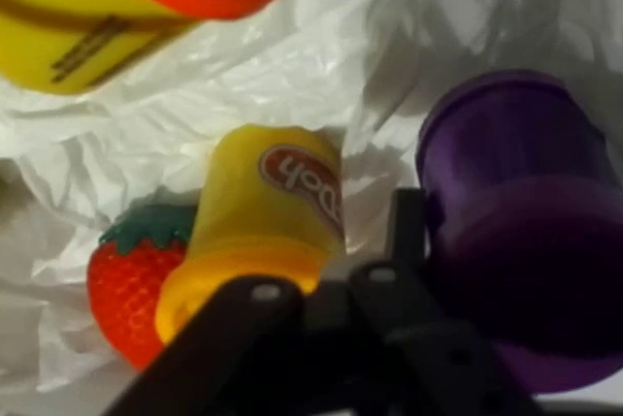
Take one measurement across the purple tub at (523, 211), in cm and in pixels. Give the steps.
Real size ~ 6.5 cm
Opposite edges: (455, 90), (604, 379)
Size in the image = sqrt((604 - 455)**2 + (379 - 90)**2) = 325 px
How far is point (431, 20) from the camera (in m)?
0.163
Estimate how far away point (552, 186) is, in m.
0.131
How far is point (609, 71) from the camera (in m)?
0.167
